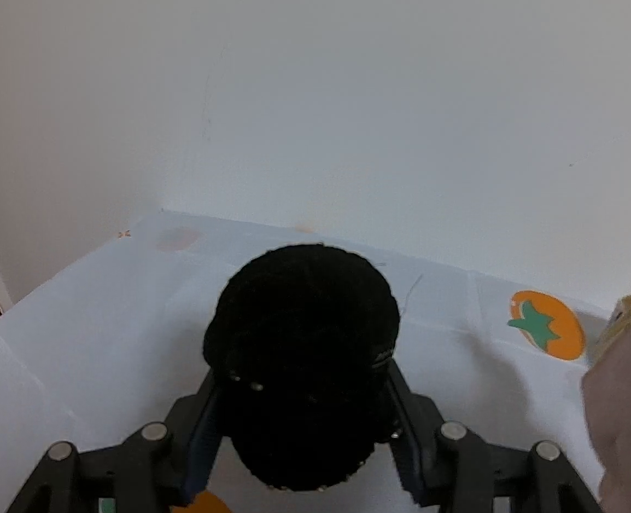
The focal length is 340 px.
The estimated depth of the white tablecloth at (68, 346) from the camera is 191 mm.
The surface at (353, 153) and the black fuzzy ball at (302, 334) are 250 mm apart.
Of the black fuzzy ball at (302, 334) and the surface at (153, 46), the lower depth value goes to the black fuzzy ball at (302, 334).
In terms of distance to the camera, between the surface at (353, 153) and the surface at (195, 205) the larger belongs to the surface at (195, 205).
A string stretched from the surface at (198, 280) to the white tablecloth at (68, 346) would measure 126 mm.
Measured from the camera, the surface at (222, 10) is 256 mm away.
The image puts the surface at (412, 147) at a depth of 283 mm.
